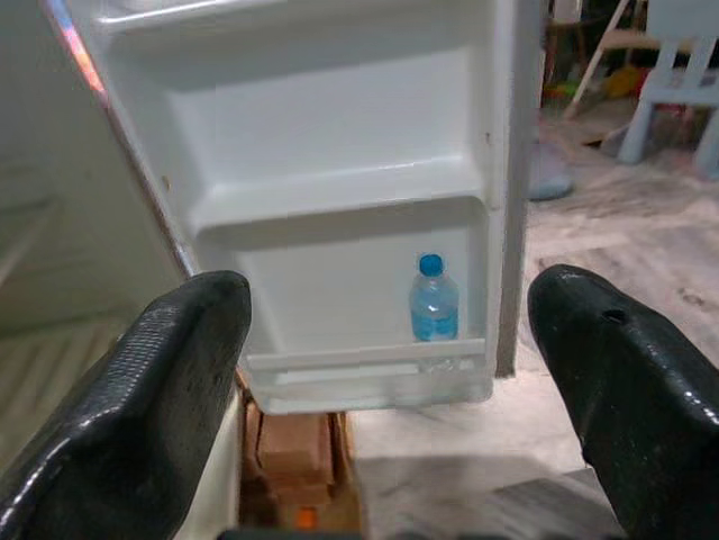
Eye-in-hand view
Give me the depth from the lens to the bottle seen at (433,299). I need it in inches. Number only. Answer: 21.9
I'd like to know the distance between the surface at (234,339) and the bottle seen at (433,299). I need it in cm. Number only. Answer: 47.8
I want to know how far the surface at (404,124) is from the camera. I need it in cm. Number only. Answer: 46.8
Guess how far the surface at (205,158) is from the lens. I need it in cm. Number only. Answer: 49.7
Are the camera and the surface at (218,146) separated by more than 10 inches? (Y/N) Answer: Y.
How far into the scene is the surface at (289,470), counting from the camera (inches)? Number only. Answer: 32.5
